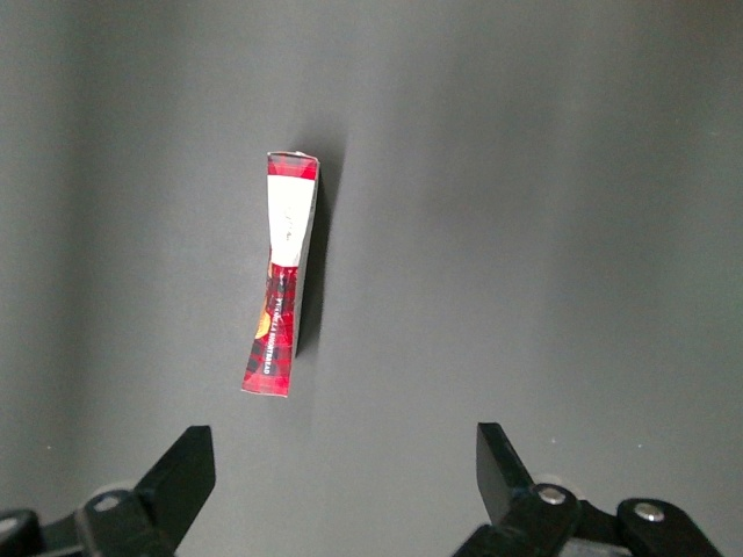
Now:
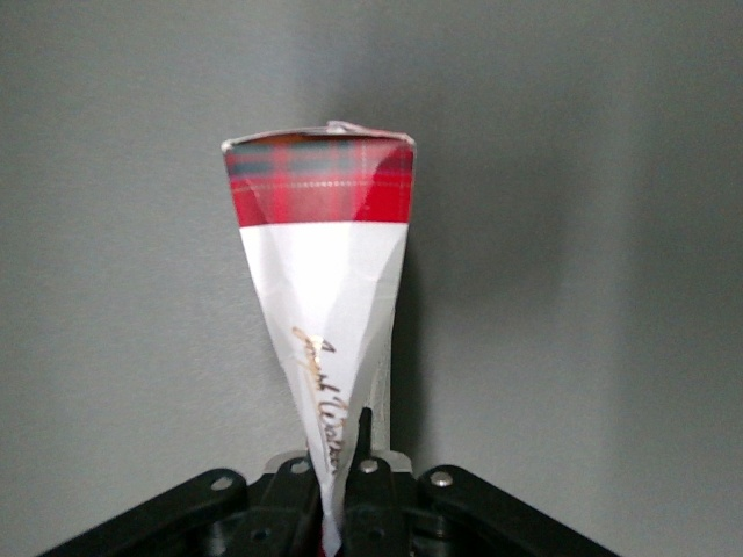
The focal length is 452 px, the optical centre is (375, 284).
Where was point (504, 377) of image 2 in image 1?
[366, 262]
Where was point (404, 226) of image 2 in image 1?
[313, 182]
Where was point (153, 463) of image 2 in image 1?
[204, 286]
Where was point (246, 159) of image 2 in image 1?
[273, 158]
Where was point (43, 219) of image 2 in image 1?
[169, 169]
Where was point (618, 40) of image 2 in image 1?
[422, 122]
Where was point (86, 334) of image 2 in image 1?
[181, 222]
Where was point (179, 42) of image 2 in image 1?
[239, 100]
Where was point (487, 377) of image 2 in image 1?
[358, 261]
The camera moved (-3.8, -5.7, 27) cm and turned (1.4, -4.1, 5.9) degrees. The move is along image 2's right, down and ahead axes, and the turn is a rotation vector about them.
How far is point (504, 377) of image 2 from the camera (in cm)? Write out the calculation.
Match in image 1: (366, 262)
Lens distortion: small
Without the rotation = (366, 262) rotated by (-1.4, 4.1, -5.9) degrees = (397, 272)
Parallax in x = 397 - 504 = -107 px
Pixels from centre = 397 - 375 = 22 px
Depth = (focal length * move right - pixels from centre * move ahead) / parallax = (452 * (-3.8) - 22 * 27) / (-107) = (-1717.6 - 594) / (-107) = -2311.6 / (-107) = 21.6 cm
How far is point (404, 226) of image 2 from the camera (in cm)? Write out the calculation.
Match in image 1: (313, 182)
Lens distortion: small
Without the rotation = (313, 182) rotated by (-1.4, 4.1, -5.9) degrees = (336, 199)
Parallax in x = 336 - 404 = -68 px
Pixels from centre = 336 - 375 = -39 px
Depth = (focal length * move right - pixels from centre * move ahead) / parallax = (452 * (-3.8) - (-39) * 27) / (-68) = (-1717.6 - (-1053)) / (-68) = -664.6 / (-68) = 9.8 cm
